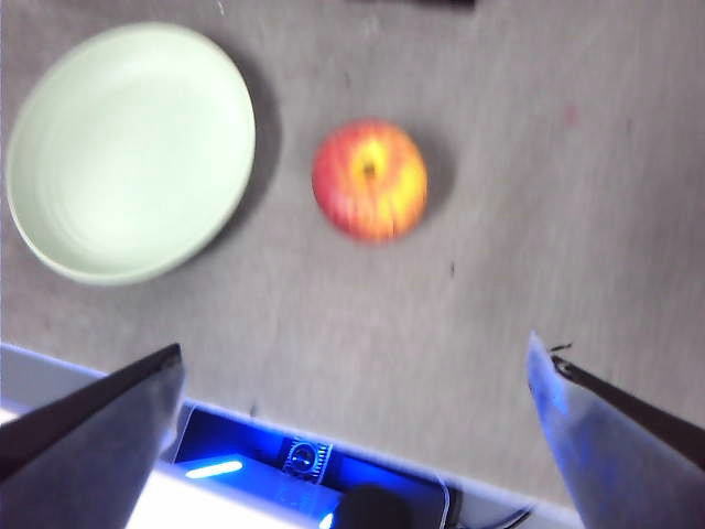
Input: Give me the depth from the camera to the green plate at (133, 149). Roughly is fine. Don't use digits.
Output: three hundred ninety millimetres
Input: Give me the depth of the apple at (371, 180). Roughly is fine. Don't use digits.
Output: two hundred eighty-eight millimetres
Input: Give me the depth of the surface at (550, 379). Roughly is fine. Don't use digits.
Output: one hundred fourteen millimetres
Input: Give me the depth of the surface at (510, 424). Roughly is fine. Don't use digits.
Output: three hundred five millimetres
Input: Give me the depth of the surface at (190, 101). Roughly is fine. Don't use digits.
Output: three hundred ninety millimetres
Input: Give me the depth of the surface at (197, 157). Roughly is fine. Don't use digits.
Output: three hundred seventy-nine millimetres
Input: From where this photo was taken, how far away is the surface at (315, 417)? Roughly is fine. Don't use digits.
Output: three hundred twenty-seven millimetres
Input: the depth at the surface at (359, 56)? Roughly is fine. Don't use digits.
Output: three hundred seventy-four millimetres
